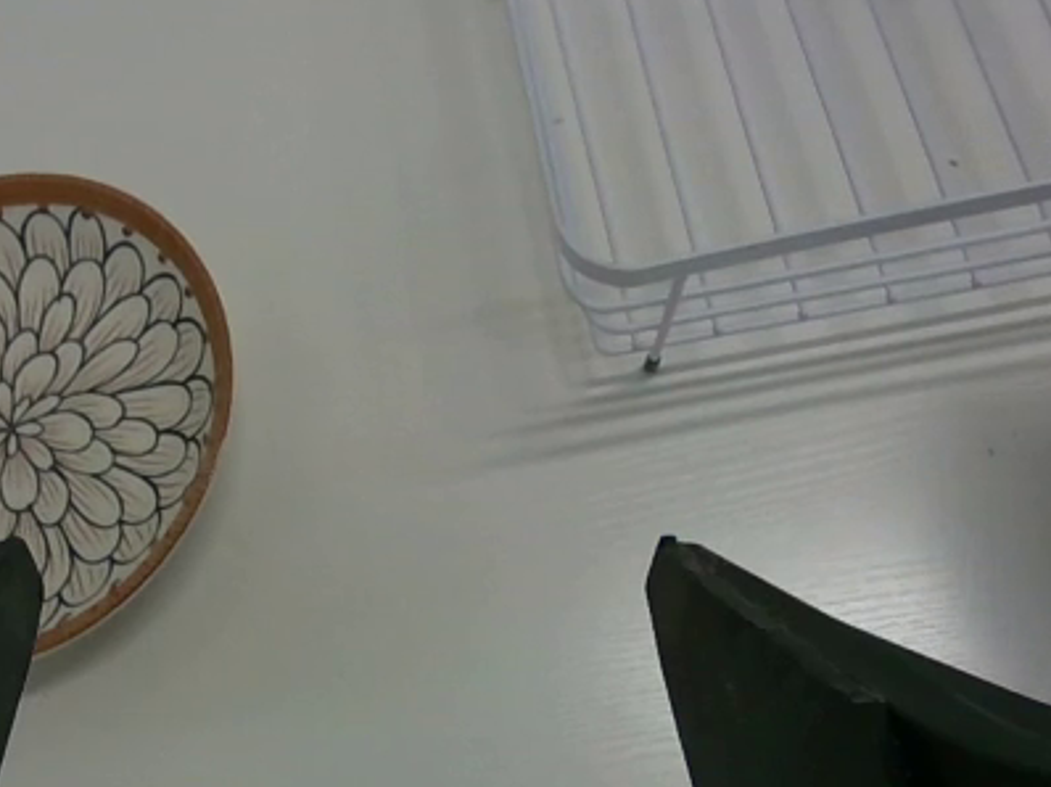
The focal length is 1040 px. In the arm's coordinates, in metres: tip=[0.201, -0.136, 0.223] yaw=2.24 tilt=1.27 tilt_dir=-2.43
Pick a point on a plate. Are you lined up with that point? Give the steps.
Plate: pixel (9, 365)
Where the gripper would land if it went straight down: (446, 741)
Error right in the image ≈ -0.176 m
Error up in the image ≈ 0.153 m
Image right, in the arm's axes = (cos(yaw), sin(yaw)) = (cos(2.24), sin(2.24)) = (-0.620, 0.784)
Image up, in the arm's axes = (-sin(yaw), cos(yaw)) = (-0.784, -0.620)
Move = error right × image right + error up × image up = -0.176 × (-0.620, 0.784) + 0.153 × (-0.784, -0.620) = (-0.011, -0.233) m
Target = tip + move = (0.201, -0.136) + (-0.011, -0.233) = (0.190, -0.369) m
Distance to move = √((-0.011)² + (-0.233)²) = 0.233 m
Lined up (within 0.02 m)? 0.233 ≥ 0.02, so no
